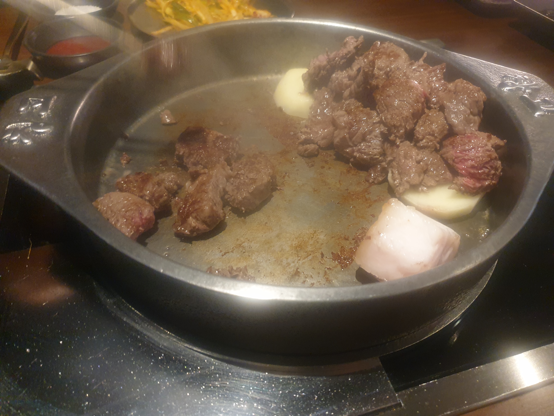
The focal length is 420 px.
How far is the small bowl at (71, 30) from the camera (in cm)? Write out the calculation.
Edge pixels: (39, 70), (111, 41)
True span ≈ 8.1 cm
Apparent span = √((111 − 39)² + (70 − 41)²) = 78 px
Distance from the camera = focal length × true span ÷ apparent span = 420 × 8.1 ÷ 78 = 43.6 cm
